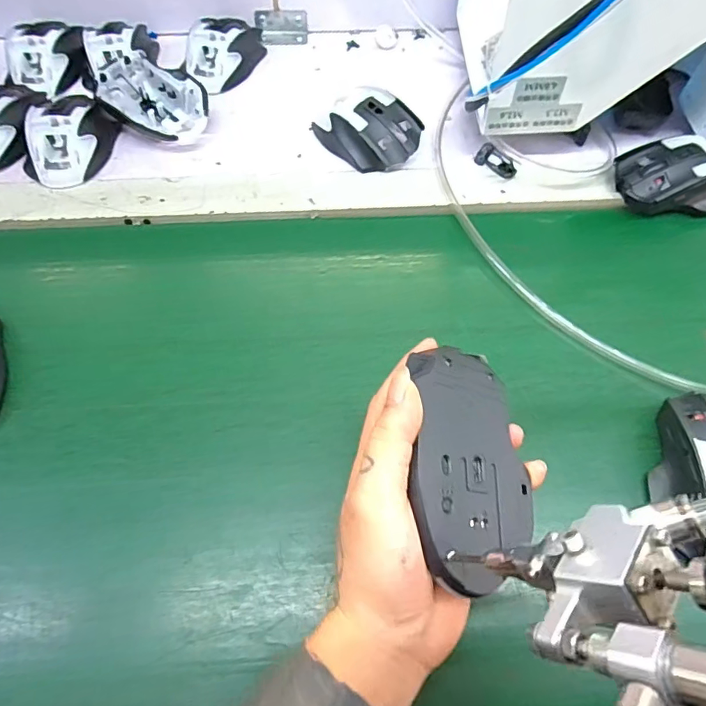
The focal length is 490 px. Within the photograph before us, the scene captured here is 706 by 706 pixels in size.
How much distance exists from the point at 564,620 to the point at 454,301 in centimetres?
27.4

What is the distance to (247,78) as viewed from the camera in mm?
528

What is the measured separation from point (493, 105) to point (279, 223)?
214 mm

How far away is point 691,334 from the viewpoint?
0.379 m

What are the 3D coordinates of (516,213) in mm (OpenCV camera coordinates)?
(147, -125, 437)

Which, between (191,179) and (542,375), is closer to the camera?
(542,375)

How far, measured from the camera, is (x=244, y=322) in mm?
375

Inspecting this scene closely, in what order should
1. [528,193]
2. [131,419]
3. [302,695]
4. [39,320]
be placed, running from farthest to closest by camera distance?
1. [528,193]
2. [39,320]
3. [131,419]
4. [302,695]

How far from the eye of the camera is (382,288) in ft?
1.277

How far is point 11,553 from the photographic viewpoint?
0.296 metres

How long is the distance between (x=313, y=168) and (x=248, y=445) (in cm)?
27.1

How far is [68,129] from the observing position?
438mm

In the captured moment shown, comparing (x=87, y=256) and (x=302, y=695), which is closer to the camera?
(x=302, y=695)

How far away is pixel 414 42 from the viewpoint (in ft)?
1.872

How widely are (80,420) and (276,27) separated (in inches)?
19.62

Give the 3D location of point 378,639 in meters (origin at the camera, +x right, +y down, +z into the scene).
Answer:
(0.011, 0.119, 0.201)

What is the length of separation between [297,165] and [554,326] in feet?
0.903

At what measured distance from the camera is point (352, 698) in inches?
7.86

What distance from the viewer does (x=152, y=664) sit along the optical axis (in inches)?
10.56

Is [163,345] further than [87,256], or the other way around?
[87,256]

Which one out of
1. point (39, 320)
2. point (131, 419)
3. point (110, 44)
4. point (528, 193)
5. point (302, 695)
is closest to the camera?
point (302, 695)

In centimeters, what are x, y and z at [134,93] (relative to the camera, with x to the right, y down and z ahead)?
(-21.8, -25.8, 48.4)

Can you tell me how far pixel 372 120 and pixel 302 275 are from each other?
6.61 inches
